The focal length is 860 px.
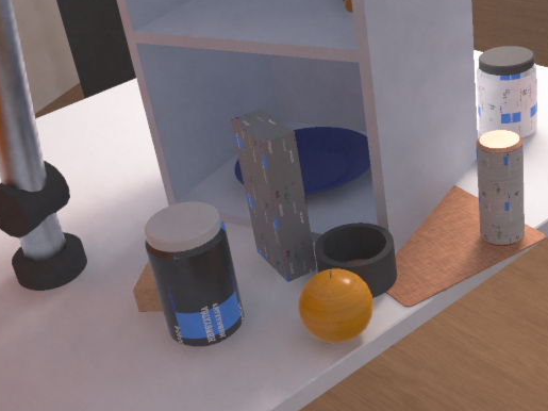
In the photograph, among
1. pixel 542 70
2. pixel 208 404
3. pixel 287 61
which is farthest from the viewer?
pixel 542 70

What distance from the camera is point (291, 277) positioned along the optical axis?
3.450ft

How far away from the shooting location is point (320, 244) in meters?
1.022

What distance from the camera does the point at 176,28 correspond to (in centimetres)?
109.5

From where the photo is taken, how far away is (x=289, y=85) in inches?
54.15

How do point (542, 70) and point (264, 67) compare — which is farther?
point (542, 70)

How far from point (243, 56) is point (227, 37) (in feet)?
0.918

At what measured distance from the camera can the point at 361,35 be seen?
0.918m

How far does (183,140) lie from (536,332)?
1399mm

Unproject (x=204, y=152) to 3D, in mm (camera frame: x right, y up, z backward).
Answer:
(-102, 77, -1273)

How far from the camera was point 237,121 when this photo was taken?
1.015 meters

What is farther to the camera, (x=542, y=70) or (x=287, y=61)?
(x=542, y=70)

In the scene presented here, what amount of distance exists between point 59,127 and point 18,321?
1.952ft

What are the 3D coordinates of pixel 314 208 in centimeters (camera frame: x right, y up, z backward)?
(5.4, -0.4, -116.2)

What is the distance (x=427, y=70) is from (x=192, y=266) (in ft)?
1.256

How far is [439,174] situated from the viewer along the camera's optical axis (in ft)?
3.731

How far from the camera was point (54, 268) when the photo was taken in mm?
1108
